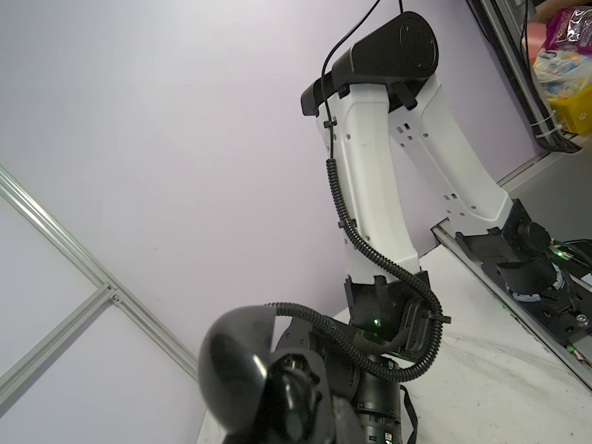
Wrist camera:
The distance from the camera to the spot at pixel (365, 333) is 31 cm.
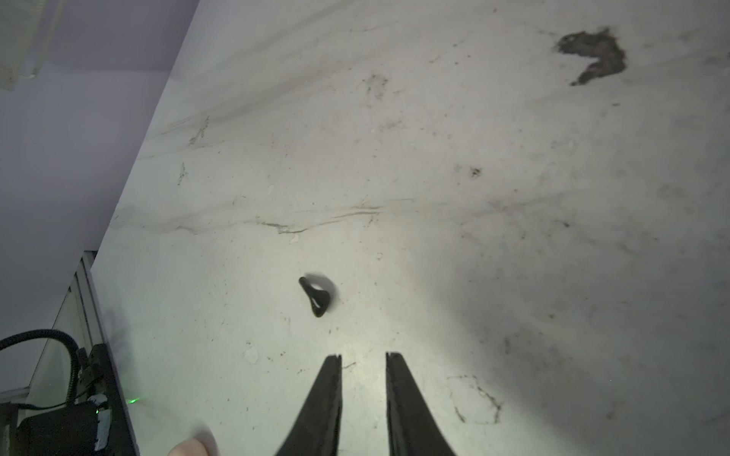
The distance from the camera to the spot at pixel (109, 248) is 41 cm.
